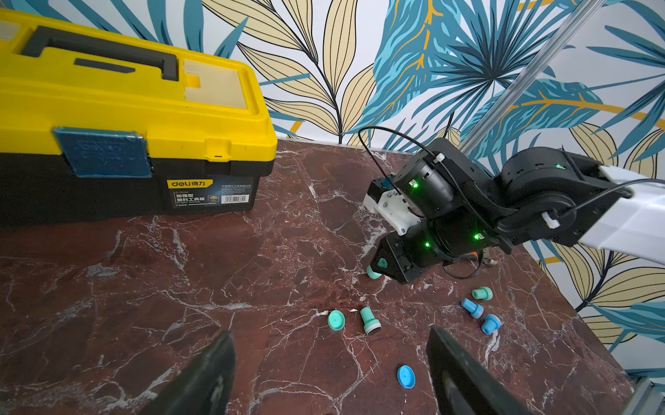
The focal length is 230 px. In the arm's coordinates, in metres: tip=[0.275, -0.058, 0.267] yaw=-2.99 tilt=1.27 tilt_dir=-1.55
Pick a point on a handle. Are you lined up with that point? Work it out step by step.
Handle: at (118, 49)
Where the gripper would land if it went straight down: (247, 409)
Offset right in the image ≈ -0.245 m
Offset up in the image ≈ 0.290 m
Image right, in the arm's axes = (cos(yaw), sin(yaw)) = (cos(-2.99), sin(-2.99)) = (-0.989, -0.151)
Image up, in the arm's axes = (-sin(yaw), cos(yaw)) = (0.151, -0.989)
Move = offset right × image right + offset up × image up = -0.245 × (-0.989, -0.151) + 0.290 × (0.151, -0.989) = (0.286, -0.250) m
Goal = tip + move = (0.275, -0.058) + (0.286, -0.250) = (0.561, -0.308) m
Distance to move = √(0.286² + (-0.250)²) = 0.380 m
Lined up (within 0.02 m)? 0.380 ≥ 0.02, so no
